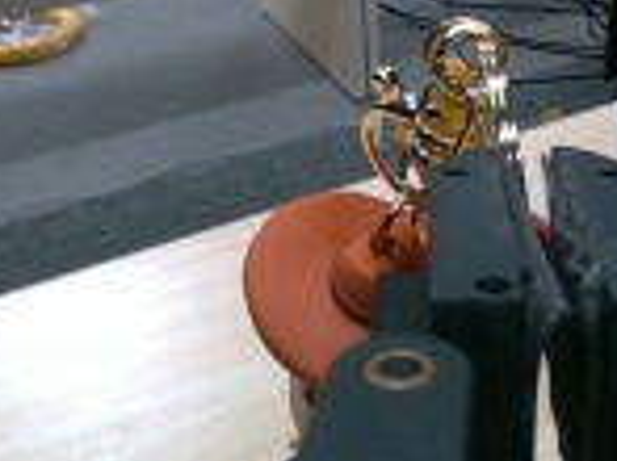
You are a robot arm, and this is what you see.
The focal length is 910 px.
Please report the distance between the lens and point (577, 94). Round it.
It's about 1.8 meters away.
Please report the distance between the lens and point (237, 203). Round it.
It's about 1.7 meters away.
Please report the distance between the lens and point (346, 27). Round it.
It's about 1.8 meters away.
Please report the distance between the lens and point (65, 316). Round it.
It's about 0.4 meters away.
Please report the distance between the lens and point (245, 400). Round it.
It's about 0.4 meters away.
